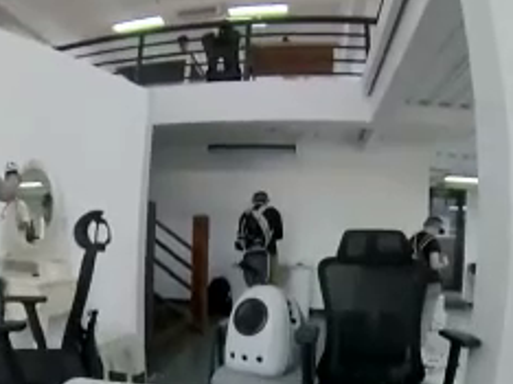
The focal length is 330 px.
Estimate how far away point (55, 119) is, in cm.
210.6
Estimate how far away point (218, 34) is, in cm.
372.3
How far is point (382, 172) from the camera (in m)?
4.455
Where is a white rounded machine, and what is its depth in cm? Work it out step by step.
Location: (257, 330)
Opposite edges: (258, 286), (258, 374)
Size in the image = 374 - 286 = 88 px
True size ≈ 39.1 cm
Depth = focal length * true size / size in the image = 330 * 39.1 / 88 = 146.6 cm
